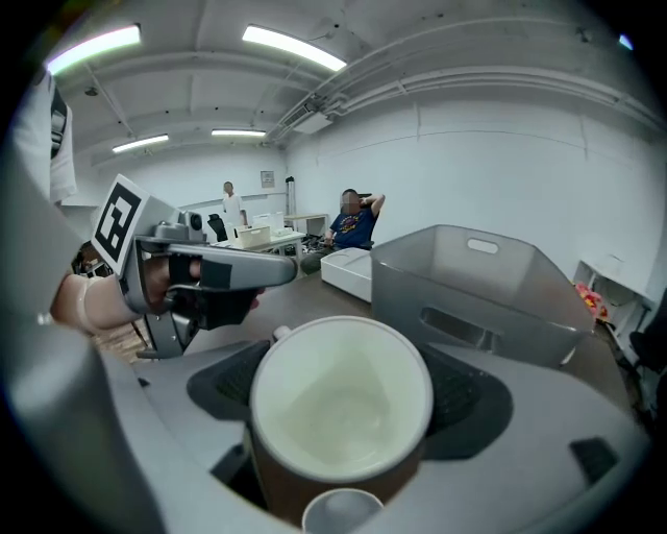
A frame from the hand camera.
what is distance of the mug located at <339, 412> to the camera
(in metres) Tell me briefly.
Close to 0.07 m.

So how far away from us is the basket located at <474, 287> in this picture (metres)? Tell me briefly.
0.33 m, roughly.

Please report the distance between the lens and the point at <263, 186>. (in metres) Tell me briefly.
Approximately 4.20 m.

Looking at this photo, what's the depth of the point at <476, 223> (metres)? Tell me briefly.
The point at <476, 223> sits about 1.74 m away.

